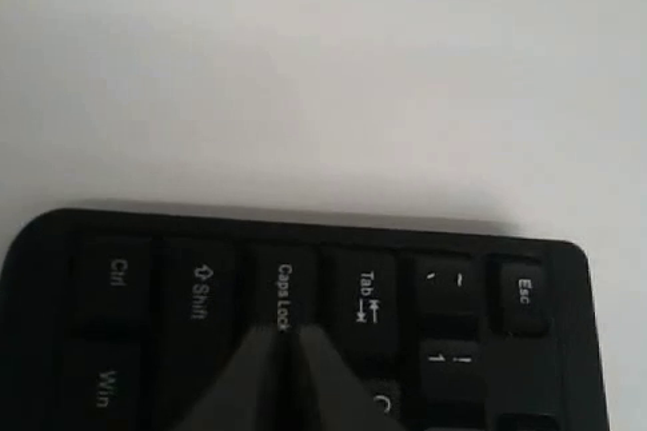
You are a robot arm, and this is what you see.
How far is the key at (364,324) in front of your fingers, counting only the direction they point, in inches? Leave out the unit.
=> 1.2
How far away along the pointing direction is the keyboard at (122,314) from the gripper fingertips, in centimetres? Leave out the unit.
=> 2.6
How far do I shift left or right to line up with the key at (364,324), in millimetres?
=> right 19
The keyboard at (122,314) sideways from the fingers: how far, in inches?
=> left 1.4
